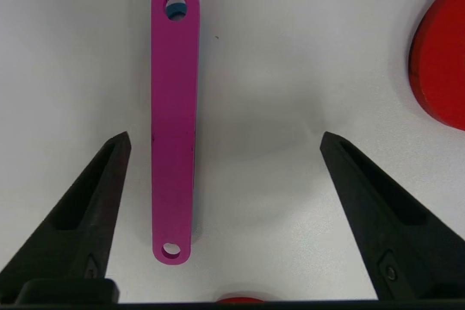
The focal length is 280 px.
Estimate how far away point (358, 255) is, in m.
0.15
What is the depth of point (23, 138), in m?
0.15
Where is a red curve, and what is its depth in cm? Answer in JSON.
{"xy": [446, 73], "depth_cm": 11.6}
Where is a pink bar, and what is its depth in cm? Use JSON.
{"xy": [173, 129], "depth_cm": 12.2}
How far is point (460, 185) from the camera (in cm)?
13.4
